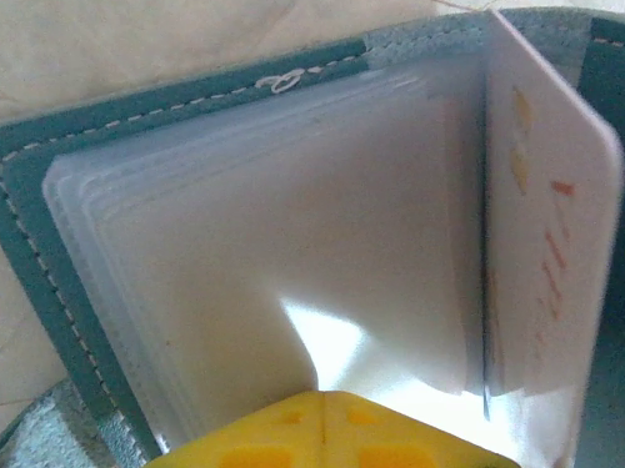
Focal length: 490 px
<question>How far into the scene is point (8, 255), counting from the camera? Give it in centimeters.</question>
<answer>Point (8, 255) sits about 6.8 cm away.</answer>
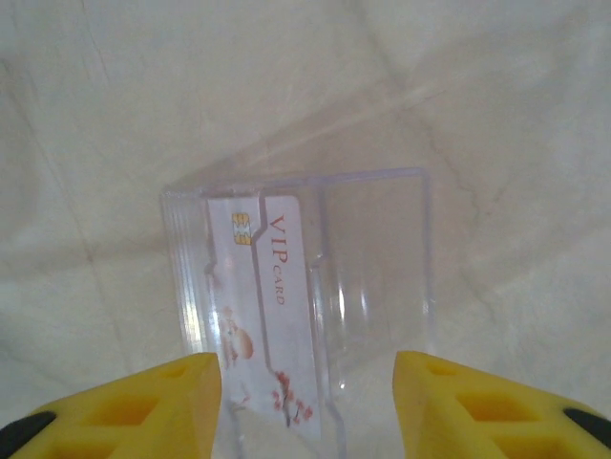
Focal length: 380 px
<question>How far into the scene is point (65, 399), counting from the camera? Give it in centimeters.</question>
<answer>Point (65, 399) sits about 6.9 cm away.</answer>
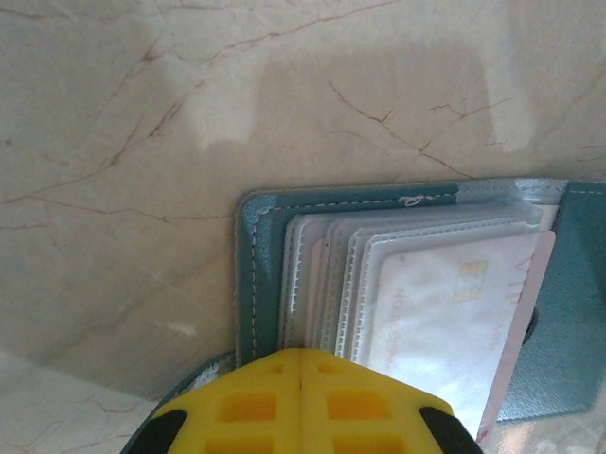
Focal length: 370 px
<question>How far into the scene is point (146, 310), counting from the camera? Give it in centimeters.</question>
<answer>Point (146, 310) sits about 7.9 cm away.</answer>
